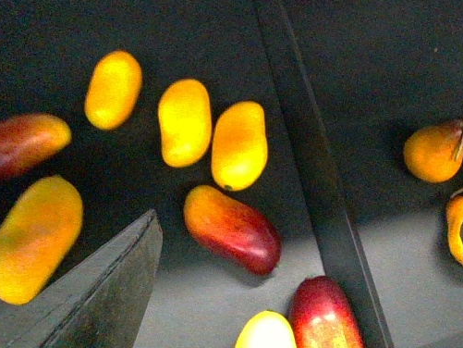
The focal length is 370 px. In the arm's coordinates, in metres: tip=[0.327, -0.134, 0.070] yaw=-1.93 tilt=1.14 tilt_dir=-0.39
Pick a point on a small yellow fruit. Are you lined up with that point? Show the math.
Small yellow fruit: pixel (267, 334)
Where the gripper would land if it went straight down: (252, 341)
Gap right in the picture ~ 0.014 m
Gap up in the picture ~ 0.006 m
Picture right, in the arm's axes = (cos(yaw), sin(yaw)) = (cos(-1.93), sin(-1.93)) = (-0.352, -0.936)
Picture up, in the arm's axes = (-sin(yaw), cos(yaw)) = (0.936, -0.352)
Move = gap right * picture right + gap up * picture up = 0.014 * (-0.352, -0.936) + 0.006 * (0.936, -0.352) = (0.001, -0.015) m
Target = tip + move = (0.327, -0.134) + (0.001, -0.015) = (0.328, -0.149) m
Distance to move = sqrt(0.001**2 + (-0.015)**2) = 0.015 m
Lined up (within 0.02 m)? 0.015 < 0.02, so yes
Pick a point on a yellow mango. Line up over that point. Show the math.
Yellow mango: pixel (37, 234)
Where the gripper would land if it went straight down: (252, 341)
Gap right in the picture ~ -0.208 m
Gap up in the picture ~ 0.083 m
Picture right, in the arm's axes = (cos(yaw), sin(yaw)) = (cos(-1.93), sin(-1.93)) = (-0.352, -0.936)
Picture up, in the arm's axes = (-sin(yaw), cos(yaw)) = (0.936, -0.352)
Move = gap right * picture right + gap up * picture up = -0.208 * (-0.352, -0.936) + 0.083 * (0.936, -0.352) = (0.151, 0.165) m
Target = tip + move = (0.327, -0.134) + (0.151, 0.165) = (0.478, 0.031) m
Distance to move = sqrt(0.151**2 + 0.165**2) = 0.224 m
Lined up to begin with (within 0.02 m)? 0.224 >= 0.02, so no
